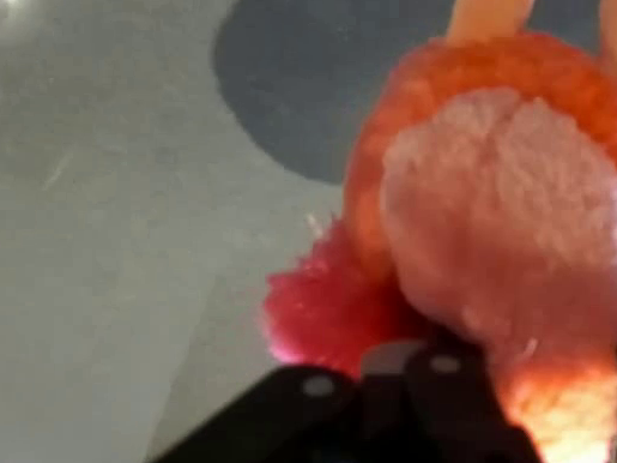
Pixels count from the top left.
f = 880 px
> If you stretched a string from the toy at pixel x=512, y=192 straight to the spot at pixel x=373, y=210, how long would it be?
0.027 m.
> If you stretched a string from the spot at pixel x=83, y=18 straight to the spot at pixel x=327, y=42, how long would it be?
0.083 m.
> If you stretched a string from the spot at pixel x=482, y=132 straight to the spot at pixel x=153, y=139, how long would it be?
0.200 m.
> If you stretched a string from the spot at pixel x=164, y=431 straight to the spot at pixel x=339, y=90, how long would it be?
0.239 m.
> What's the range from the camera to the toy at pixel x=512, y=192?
0.144 m.
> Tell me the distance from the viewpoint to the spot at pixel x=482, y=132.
0.149 m.
